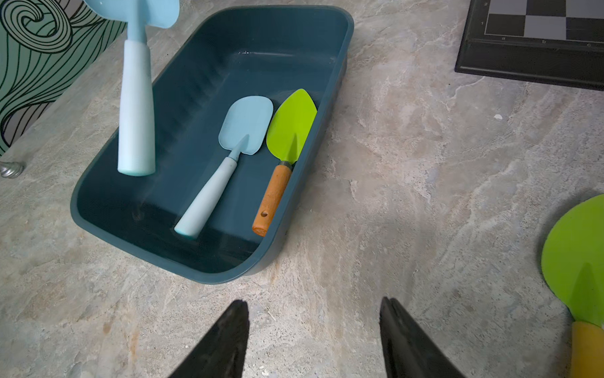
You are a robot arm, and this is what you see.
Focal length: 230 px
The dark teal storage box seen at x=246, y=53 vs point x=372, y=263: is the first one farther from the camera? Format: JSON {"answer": true}
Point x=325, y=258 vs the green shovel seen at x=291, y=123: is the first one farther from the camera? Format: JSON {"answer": false}
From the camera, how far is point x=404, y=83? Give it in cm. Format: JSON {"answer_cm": 31.1}
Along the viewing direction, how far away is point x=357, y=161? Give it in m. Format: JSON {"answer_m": 0.275}
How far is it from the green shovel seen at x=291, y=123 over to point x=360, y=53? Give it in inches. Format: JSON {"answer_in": 6.7}
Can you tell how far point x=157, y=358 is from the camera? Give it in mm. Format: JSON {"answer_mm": 231}
